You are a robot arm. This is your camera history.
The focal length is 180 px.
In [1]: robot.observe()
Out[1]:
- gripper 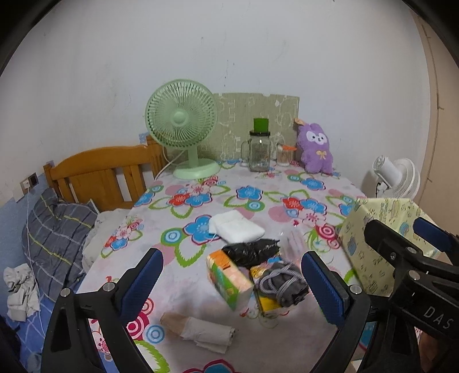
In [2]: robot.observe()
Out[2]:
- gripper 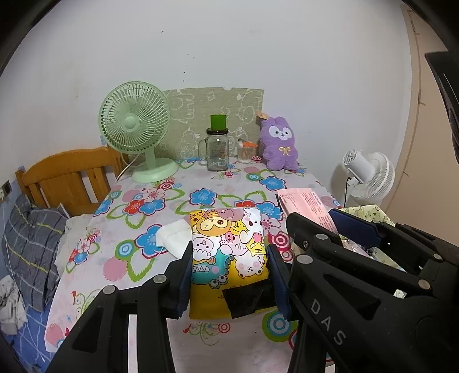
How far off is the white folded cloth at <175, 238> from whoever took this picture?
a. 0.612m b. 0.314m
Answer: b.
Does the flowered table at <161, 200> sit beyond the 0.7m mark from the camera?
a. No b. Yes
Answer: a.
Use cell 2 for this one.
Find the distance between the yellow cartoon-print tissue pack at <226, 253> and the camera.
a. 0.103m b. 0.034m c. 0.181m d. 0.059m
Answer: a.
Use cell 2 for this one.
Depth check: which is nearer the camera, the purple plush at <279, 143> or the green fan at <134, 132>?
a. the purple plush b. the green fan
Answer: b.
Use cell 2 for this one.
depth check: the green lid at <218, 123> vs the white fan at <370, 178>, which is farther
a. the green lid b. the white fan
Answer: b.
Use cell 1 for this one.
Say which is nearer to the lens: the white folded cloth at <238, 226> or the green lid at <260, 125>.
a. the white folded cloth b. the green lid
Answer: a.
